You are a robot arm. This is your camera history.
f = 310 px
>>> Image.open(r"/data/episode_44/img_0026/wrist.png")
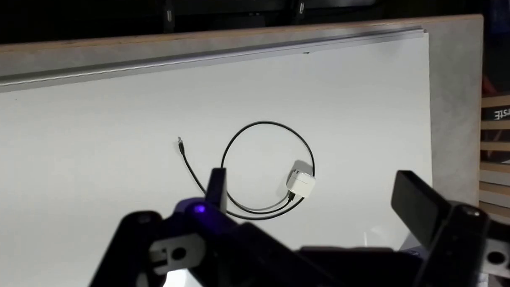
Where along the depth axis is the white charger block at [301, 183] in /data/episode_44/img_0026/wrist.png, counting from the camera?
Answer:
23.7 inches
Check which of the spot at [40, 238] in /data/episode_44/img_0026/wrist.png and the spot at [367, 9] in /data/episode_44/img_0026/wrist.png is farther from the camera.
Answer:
the spot at [367, 9] in /data/episode_44/img_0026/wrist.png
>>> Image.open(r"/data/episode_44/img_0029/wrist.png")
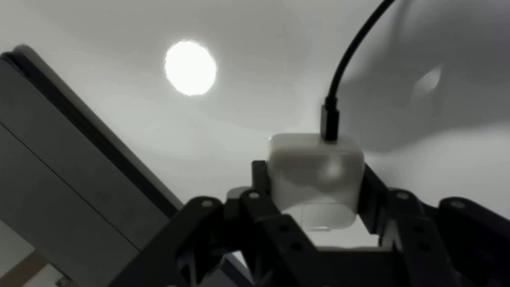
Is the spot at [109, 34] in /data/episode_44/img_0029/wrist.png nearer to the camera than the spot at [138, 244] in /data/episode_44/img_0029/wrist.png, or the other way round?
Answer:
the spot at [109, 34] in /data/episode_44/img_0029/wrist.png
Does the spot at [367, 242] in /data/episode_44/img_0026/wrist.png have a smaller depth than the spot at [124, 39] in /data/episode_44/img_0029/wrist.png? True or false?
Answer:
false
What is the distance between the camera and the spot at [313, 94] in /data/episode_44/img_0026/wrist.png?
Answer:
24.0 inches
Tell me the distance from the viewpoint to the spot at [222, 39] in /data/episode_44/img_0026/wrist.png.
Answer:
21.6 inches
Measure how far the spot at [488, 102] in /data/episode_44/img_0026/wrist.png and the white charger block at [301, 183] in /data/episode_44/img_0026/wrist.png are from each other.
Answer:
20.6 inches
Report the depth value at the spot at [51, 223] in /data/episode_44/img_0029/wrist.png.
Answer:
13.1 inches
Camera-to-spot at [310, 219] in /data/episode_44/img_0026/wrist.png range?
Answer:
25.8 inches
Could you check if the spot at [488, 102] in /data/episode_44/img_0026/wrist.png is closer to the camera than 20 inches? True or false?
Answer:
false
